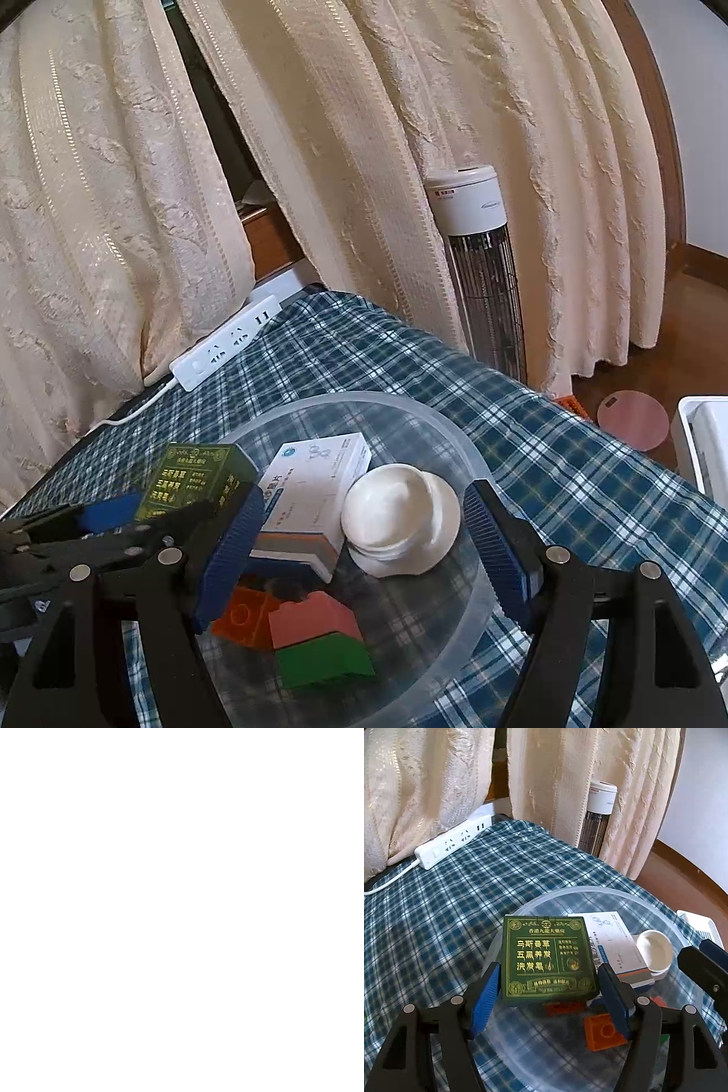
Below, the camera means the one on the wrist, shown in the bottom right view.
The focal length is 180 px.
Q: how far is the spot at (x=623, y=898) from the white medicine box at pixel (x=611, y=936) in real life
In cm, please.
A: The distance is about 6.2 centimeters.
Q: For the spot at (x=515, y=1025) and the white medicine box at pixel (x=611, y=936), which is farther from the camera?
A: The white medicine box at pixel (x=611, y=936), by depth.
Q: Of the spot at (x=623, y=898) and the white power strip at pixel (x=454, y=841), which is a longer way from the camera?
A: The white power strip at pixel (x=454, y=841) is more distant.
